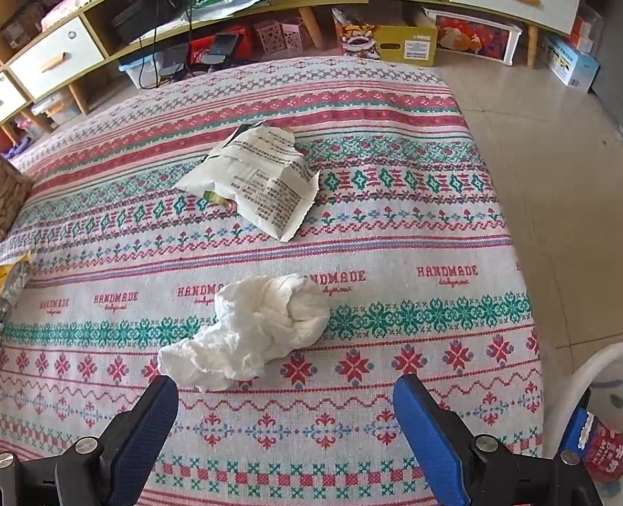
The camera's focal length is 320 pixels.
As for the surface at (x=335, y=250) and the surface at (x=272, y=461), the farther away is the surface at (x=335, y=250).
The depth of the surface at (x=152, y=396) is 87 mm.
Of the surface at (x=306, y=48) and the surface at (x=516, y=443), the camera is closer to the surface at (x=516, y=443).
The distance from the camera to the surface at (x=244, y=212) comes out to 193 mm.
